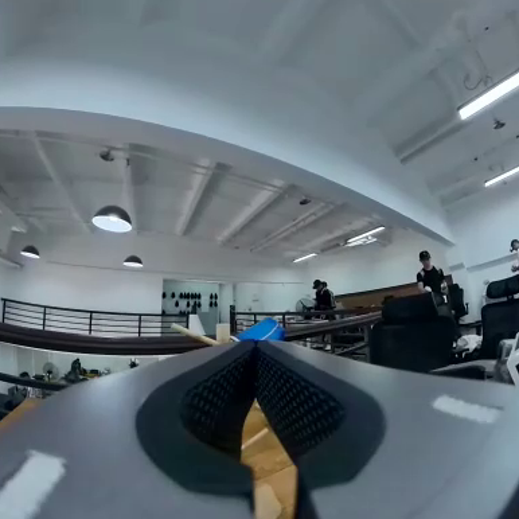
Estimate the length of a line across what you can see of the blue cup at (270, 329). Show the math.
True span ≈ 6.1 cm
Edge pixels: (246, 329), (284, 329)
Span in pixels = 284 − 246 = 38 px
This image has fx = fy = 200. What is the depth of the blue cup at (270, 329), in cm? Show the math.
Depth = focal length × true span / span in pixels = 200 × 6.1 / 38 = 32.1 cm
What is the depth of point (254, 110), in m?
1.472
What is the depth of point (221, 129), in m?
1.235
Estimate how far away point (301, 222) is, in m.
5.414
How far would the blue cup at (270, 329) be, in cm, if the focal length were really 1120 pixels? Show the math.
Depth = focal length × true span / span in pixels = 1120 × 6.1 / 38 = 179.8 cm
